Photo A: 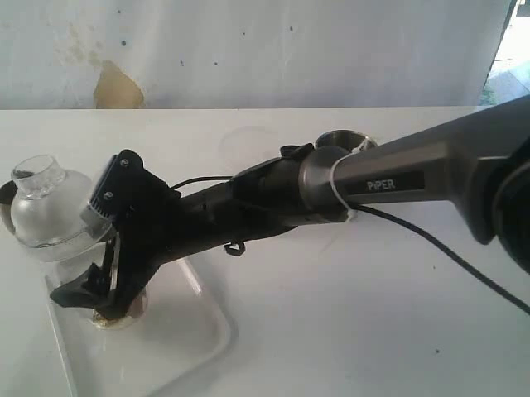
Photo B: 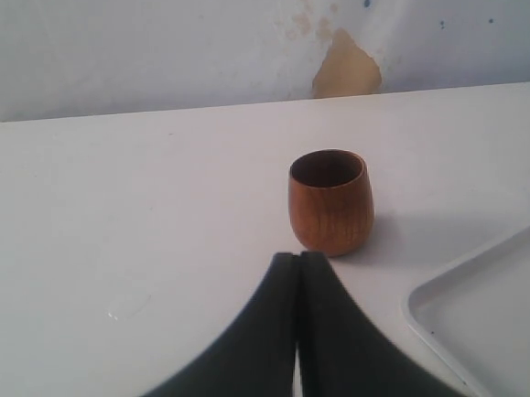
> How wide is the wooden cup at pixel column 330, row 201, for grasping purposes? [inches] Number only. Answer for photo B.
2.8
